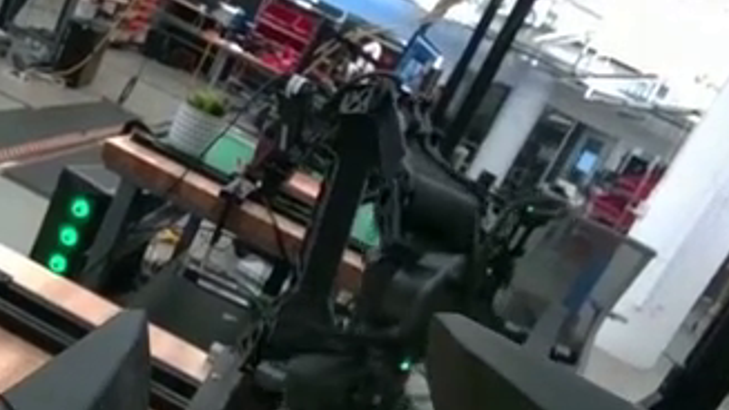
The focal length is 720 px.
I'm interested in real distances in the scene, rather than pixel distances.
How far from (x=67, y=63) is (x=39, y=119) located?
1015 mm

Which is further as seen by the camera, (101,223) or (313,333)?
(101,223)

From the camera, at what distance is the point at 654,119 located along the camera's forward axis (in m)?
5.502

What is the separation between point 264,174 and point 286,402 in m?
1.259

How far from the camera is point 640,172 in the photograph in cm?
541.1

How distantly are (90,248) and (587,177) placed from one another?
4143 mm

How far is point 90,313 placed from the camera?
843 mm

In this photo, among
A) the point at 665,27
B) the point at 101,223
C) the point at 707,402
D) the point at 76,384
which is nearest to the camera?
the point at 76,384

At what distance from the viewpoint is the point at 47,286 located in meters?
0.858

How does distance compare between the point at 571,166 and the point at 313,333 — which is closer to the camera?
the point at 313,333

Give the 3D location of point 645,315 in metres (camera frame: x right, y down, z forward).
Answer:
(1.826, 0.738, 5.143)

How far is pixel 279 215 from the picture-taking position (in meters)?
1.861

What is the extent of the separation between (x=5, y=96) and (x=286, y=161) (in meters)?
3.724

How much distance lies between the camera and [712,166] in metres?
4.969

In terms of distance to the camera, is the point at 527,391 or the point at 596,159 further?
the point at 596,159

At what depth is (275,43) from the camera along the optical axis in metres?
5.533

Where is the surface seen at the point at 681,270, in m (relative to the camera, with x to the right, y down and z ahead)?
(2.019, 0.433, 5.084)

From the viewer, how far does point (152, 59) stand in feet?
18.683

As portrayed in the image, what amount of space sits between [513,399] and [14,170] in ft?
13.096

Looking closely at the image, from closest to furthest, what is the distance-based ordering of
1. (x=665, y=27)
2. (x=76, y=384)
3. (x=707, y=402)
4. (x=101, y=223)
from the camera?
(x=76, y=384) < (x=707, y=402) < (x=101, y=223) < (x=665, y=27)

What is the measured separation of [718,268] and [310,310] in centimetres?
497.9

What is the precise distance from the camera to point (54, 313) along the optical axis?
0.801 meters

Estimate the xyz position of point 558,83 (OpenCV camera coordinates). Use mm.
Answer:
(1376, -884, 5603)
